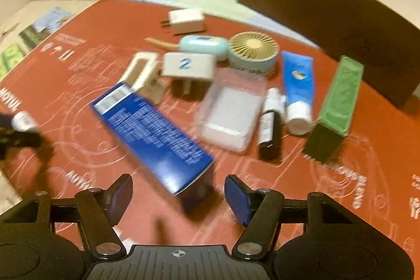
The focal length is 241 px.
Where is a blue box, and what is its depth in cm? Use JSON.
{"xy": [152, 136], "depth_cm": 18.0}
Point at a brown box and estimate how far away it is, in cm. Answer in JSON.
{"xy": [333, 15], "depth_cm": 25.1}
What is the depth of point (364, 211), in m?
0.174
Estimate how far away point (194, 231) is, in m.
0.195
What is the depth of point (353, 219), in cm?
6.0
